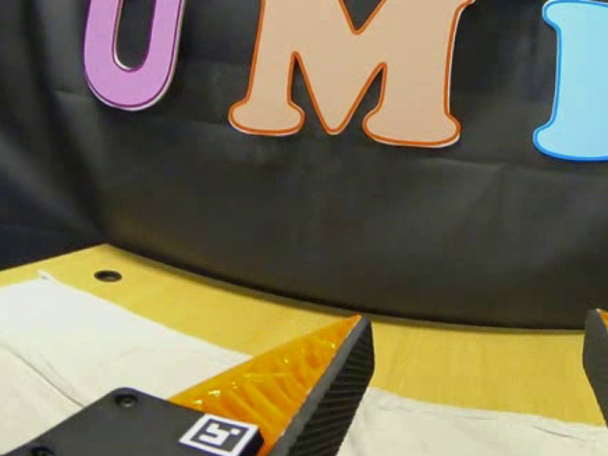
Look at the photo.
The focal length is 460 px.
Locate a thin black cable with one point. I can't find the thin black cable in this picture.
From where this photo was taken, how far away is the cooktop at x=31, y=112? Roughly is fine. I can't spot any cooktop.
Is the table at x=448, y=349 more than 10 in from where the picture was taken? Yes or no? Yes.
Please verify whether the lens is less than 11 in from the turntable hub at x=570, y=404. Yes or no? I can't find the turntable hub in this picture.
